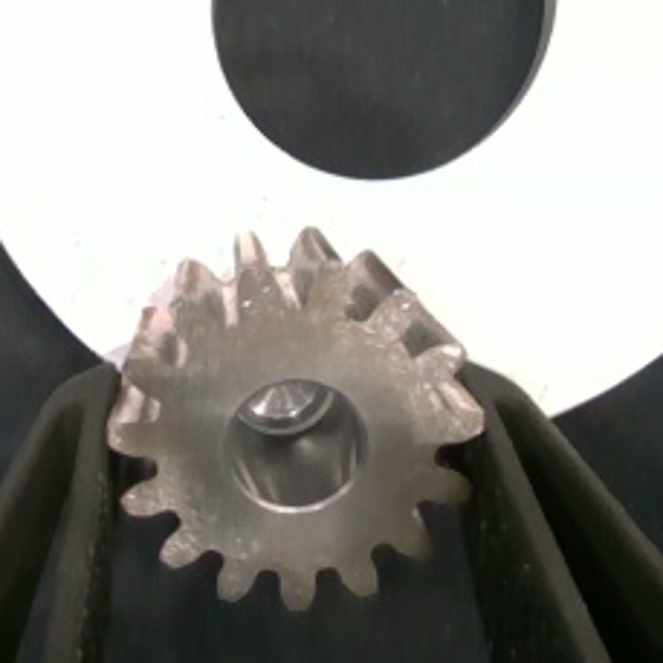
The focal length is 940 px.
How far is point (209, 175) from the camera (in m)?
0.145
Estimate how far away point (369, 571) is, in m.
0.108
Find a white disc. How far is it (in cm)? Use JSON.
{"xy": [94, 235], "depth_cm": 14.9}
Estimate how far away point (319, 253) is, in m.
0.114
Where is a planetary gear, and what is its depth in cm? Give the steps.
Location: (209, 508)
Edge pixels: (135, 332), (424, 515)
Size in the image = sqrt((424 - 135)^2 + (515 - 332)^2) = 342 px
Actual size: about 3.8 cm
Distance = focal length * actual size / size in the image = 940 * 3.8 / 342 = 10.4 cm
